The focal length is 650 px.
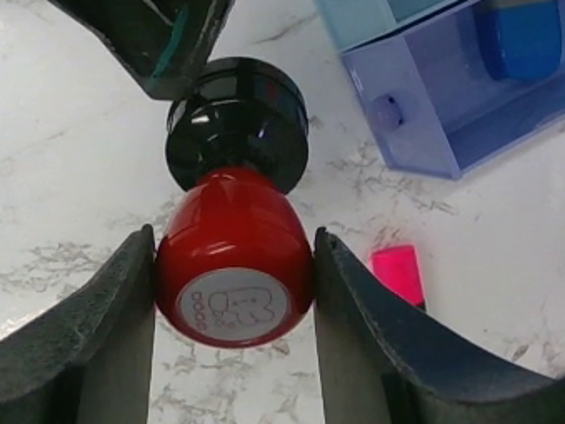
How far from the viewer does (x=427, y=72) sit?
0.38 meters

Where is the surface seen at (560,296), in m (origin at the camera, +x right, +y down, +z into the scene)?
(0.172, 0.052, 0.418)

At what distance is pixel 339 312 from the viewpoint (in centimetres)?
10.9

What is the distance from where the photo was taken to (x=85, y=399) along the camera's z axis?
0.244 feet

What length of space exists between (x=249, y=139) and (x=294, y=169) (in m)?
0.02

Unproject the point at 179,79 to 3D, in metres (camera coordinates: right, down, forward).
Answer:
(-0.026, -0.034, 0.162)

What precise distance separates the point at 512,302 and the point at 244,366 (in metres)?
0.17

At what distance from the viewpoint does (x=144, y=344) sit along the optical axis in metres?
0.12

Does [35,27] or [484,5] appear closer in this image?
[35,27]

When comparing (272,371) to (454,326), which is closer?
(272,371)

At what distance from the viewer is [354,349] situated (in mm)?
94

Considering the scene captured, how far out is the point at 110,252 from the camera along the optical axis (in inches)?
13.78

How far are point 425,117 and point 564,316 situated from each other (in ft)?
0.61

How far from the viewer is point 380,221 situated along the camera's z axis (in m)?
0.39

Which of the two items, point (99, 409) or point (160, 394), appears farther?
point (160, 394)

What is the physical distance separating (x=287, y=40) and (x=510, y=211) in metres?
0.17

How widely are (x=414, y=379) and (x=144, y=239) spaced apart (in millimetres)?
80

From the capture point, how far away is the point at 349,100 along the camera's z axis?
0.38 meters

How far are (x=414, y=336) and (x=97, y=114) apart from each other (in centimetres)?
28.6

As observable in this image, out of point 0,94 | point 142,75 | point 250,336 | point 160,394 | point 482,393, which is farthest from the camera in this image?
point 160,394

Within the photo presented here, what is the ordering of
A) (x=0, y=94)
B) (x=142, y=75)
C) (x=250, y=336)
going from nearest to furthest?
(x=250, y=336), (x=142, y=75), (x=0, y=94)

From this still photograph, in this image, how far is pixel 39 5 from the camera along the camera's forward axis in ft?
1.08

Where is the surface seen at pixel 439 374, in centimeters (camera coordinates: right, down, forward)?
(1.7, 1.8, 7.5)
